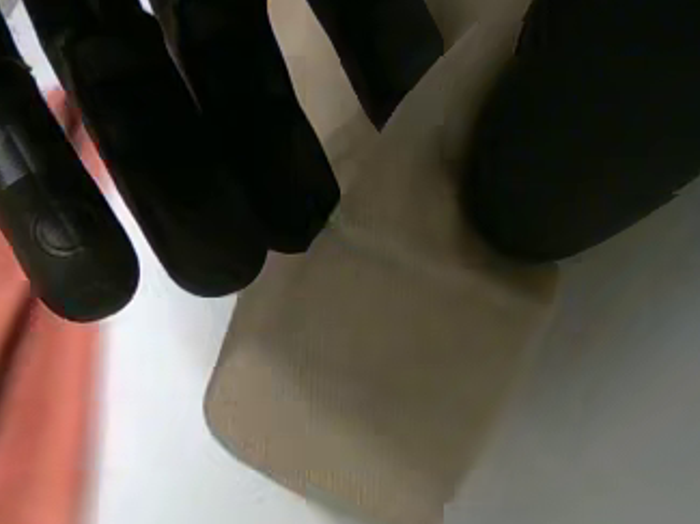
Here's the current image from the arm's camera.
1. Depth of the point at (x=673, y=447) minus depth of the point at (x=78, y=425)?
-10.4cm
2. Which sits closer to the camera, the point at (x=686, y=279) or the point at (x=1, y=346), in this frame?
the point at (x=686, y=279)
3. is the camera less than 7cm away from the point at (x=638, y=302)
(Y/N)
N
